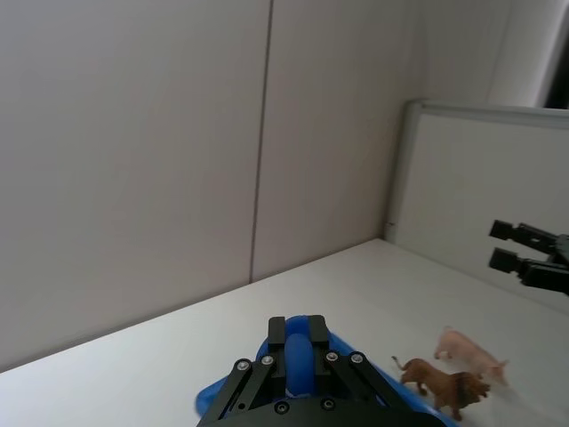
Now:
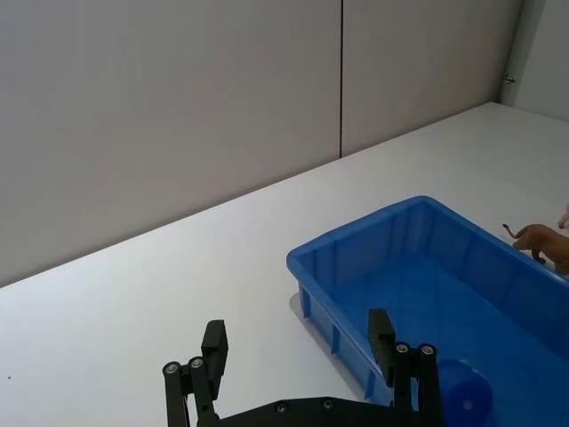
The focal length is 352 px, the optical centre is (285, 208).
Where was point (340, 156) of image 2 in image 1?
[250, 281]
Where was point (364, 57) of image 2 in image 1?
[275, 196]
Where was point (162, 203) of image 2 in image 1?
[54, 327]
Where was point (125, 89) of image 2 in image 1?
[41, 209]
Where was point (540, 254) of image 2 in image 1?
[423, 386]
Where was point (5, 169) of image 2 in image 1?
out of view
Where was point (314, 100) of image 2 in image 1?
[229, 230]
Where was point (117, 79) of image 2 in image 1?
[35, 199]
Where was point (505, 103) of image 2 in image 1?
[388, 240]
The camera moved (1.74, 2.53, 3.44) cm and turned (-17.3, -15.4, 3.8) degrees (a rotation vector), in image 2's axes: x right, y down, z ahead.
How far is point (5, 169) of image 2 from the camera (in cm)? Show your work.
Match in image 1: out of view, so can't triangulate
Depth by eye ≈ 36.4 cm
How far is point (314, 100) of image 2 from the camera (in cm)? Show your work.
Match in image 1: (229, 230)
Lens distortion: small
With the camera's turn undone = (229, 230) rotated by (17.3, 15.4, -3.8) degrees = (323, 122)
Parallax in y = 122 - 100 = 22 px
Pixels from centre = 122 - 208 = -86 px
Depth = (focal length * move down - pixels from centre * move ahead) / parallax = (352 * 2.53 - (-86) * 3.44) / 22 = (890.56 - (-295.84)) / 22 = 1186.4 / 22 = 53.9 cm
